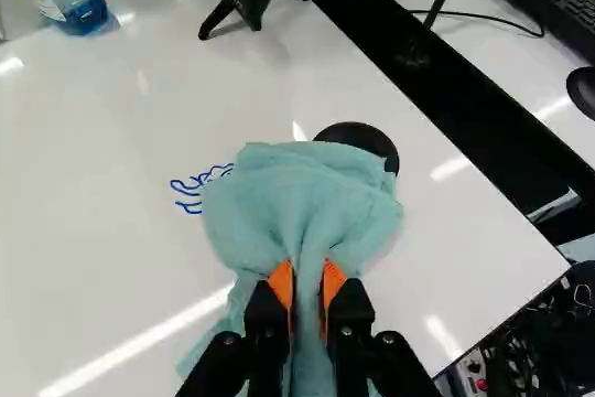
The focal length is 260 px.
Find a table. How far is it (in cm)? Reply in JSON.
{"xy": [74, 248], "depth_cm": 23.1}
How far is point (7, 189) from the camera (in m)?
0.252
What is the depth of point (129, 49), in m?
0.318
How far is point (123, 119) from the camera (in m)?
0.281
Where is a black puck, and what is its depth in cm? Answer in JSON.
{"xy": [365, 138], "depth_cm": 26.6}
